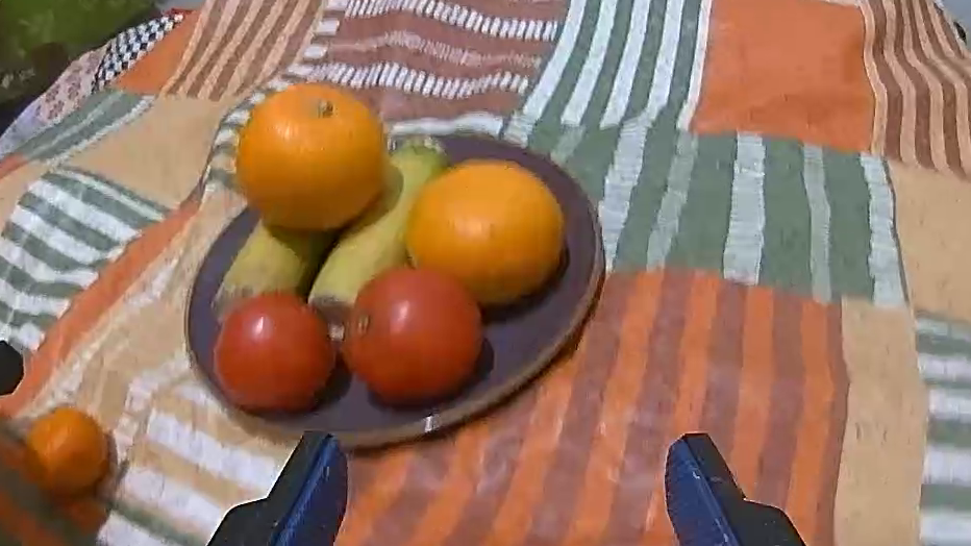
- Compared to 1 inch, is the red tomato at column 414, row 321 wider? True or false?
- true
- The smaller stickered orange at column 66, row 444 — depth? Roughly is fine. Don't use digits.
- eight inches
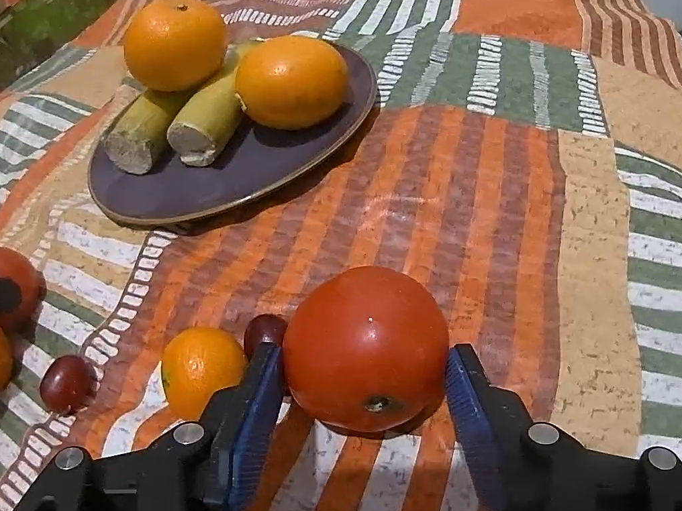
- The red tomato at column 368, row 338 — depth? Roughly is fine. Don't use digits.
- four inches
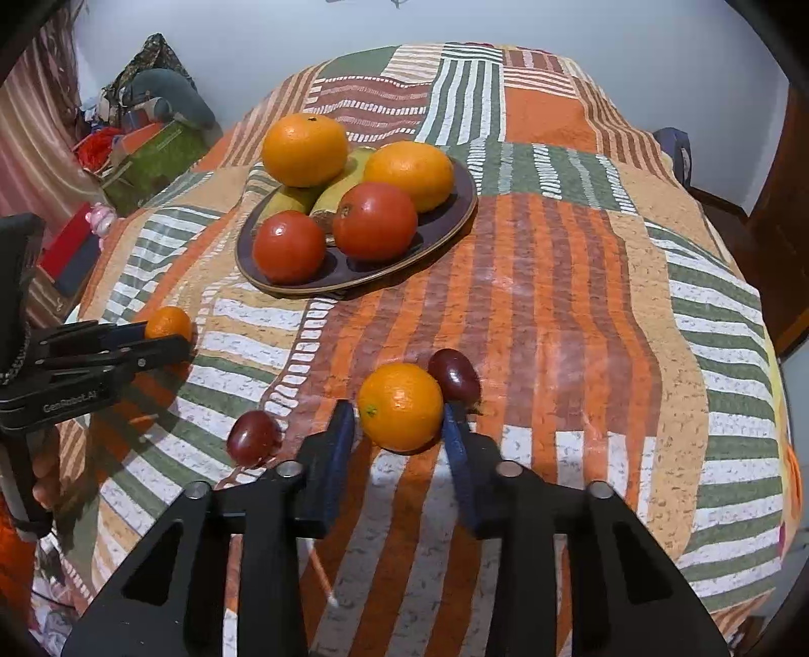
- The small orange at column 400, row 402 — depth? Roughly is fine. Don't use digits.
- four inches
